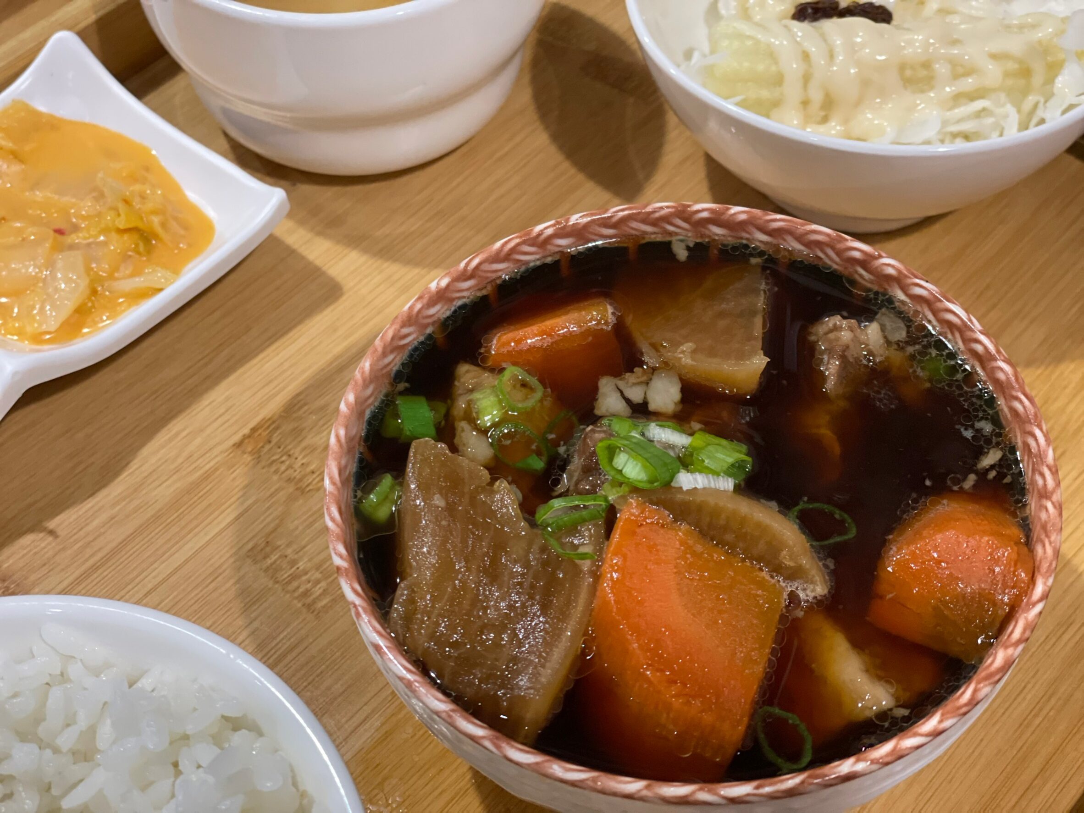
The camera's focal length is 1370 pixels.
* **the carrot chunk at column 674, row 649 distance from lens:** 25.5 cm.
* **point column 542, row 617 camera distance:** 26.2 cm.
* **point column 62, row 569 observed depth:** 32.7 cm.
* **sensor-to-point column 576, row 604 distance:** 26.2 cm.
* **depth at point column 742, row 390:** 30.4 cm.
